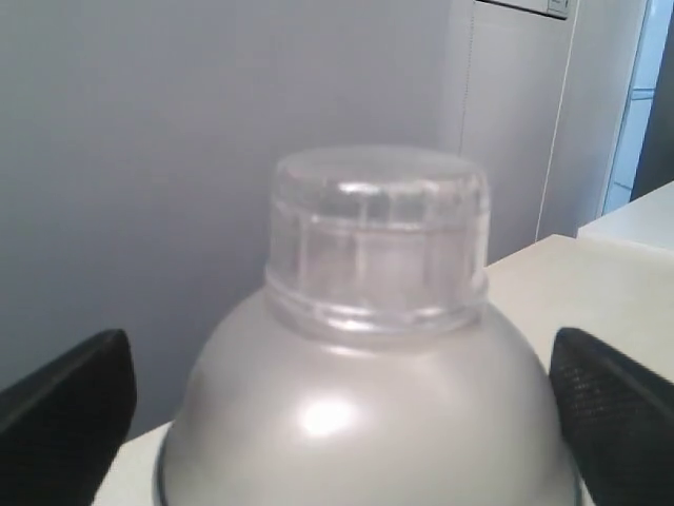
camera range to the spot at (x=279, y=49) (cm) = 72
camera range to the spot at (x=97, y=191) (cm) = 60
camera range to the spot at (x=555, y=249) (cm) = 75
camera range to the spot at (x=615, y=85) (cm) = 193
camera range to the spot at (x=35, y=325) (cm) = 60
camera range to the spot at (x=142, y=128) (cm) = 62
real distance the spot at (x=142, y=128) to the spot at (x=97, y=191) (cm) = 9
